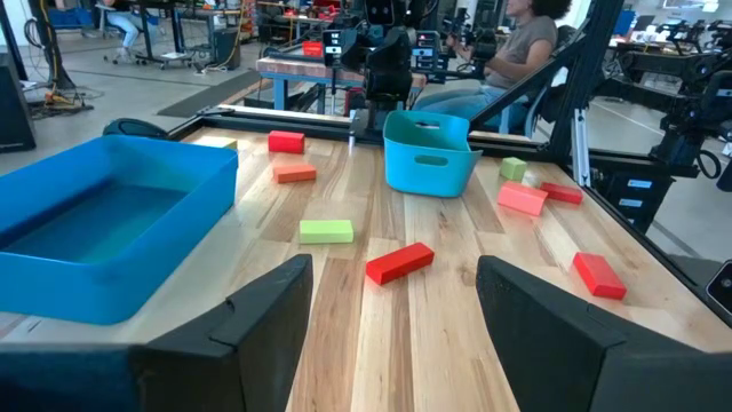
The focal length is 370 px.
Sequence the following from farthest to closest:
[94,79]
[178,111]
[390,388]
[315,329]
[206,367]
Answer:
[94,79]
[178,111]
[315,329]
[390,388]
[206,367]

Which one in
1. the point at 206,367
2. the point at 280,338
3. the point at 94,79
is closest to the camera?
the point at 206,367

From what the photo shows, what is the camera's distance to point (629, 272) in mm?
427

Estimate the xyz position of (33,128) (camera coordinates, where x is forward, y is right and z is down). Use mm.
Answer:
(2704, -2469, -594)

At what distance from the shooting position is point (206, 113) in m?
0.769

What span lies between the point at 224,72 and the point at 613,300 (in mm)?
5293

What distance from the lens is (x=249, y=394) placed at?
0.205 feet

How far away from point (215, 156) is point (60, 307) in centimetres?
24.5

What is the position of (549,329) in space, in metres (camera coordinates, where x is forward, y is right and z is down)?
(0.073, 0.036, 0.024)

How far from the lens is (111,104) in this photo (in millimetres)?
3440

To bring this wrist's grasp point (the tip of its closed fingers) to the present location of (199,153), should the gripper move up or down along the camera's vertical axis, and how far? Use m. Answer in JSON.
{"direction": "up", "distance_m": 0.091}

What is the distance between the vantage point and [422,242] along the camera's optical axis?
0.448 m

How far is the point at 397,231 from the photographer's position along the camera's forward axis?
0.464 metres

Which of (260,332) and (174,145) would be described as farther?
(174,145)

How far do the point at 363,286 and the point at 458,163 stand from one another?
249 mm

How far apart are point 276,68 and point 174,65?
429.7cm

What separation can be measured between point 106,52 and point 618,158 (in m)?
6.305

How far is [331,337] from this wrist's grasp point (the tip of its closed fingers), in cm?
21.9

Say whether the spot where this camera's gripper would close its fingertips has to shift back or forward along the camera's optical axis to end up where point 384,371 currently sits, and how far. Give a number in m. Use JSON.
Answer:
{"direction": "forward", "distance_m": 0.173}

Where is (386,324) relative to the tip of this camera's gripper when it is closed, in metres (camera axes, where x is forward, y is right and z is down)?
(0.215, 0.005, 0.082)

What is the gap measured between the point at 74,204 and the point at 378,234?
14.38 inches

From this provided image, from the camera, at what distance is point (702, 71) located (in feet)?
2.146

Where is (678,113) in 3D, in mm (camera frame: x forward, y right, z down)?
(699, 593, -182)

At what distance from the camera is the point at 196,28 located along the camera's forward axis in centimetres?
481.5

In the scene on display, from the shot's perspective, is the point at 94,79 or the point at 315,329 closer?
the point at 315,329

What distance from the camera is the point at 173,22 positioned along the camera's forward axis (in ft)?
14.708

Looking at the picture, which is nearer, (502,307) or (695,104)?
(502,307)
